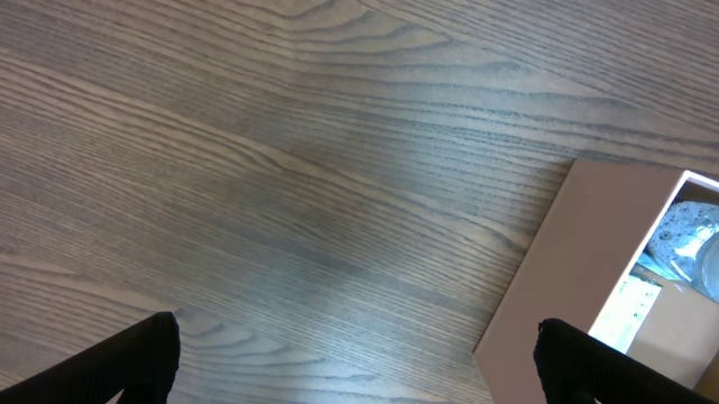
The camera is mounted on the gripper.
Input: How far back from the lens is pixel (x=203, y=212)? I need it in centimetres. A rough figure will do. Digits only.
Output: 30
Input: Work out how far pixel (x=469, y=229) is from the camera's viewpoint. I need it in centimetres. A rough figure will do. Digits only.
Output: 30
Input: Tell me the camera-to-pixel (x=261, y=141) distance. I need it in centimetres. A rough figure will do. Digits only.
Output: 29
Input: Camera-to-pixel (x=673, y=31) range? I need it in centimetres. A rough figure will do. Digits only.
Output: 26
